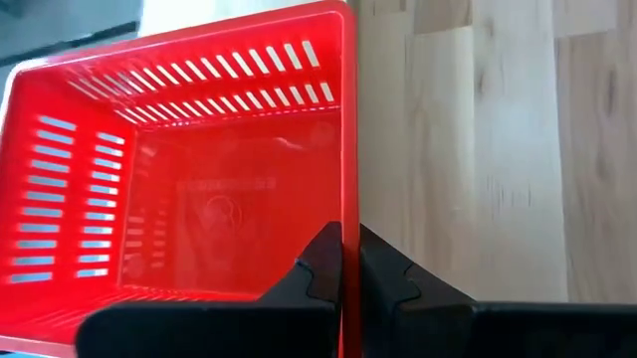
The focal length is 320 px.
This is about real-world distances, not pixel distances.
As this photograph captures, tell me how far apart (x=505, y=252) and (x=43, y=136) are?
262mm

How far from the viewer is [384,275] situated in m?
0.07

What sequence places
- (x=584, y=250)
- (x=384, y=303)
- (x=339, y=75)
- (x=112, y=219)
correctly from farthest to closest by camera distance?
(x=112, y=219), (x=584, y=250), (x=339, y=75), (x=384, y=303)

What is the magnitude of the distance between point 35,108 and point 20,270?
0.272 feet

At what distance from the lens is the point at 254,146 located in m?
0.18

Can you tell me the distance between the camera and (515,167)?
19.0cm

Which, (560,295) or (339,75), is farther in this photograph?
(560,295)

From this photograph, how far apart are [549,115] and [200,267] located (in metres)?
0.22

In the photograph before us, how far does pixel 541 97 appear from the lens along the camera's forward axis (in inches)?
7.51

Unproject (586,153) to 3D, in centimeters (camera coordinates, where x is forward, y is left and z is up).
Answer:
(17.7, -14.7, 1.6)

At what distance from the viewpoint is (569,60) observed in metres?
0.19

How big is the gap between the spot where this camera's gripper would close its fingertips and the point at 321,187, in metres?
0.06

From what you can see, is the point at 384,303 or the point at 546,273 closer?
the point at 384,303

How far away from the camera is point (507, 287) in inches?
7.11

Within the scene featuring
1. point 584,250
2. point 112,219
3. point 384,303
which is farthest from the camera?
point 112,219

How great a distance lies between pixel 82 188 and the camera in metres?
0.18

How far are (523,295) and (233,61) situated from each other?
0.19 m

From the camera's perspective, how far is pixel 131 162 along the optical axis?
20.8cm

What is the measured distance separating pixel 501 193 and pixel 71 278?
0.826 ft

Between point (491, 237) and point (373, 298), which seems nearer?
point (373, 298)

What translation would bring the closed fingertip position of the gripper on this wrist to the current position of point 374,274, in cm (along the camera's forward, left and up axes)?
(-3.9, -0.2, -0.1)

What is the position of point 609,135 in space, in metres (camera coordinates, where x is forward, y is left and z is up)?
(0.174, -0.158, 0.025)

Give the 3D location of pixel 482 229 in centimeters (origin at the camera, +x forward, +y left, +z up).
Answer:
(19.1, -9.6, -2.8)

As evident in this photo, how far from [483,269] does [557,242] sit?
4.2 cm

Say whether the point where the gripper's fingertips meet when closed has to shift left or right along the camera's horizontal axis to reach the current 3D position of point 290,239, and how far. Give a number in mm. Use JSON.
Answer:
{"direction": "left", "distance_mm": 26}

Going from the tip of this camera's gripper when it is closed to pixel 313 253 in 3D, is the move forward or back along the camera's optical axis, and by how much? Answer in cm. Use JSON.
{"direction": "back", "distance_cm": 3.0}

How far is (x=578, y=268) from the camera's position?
0.17m
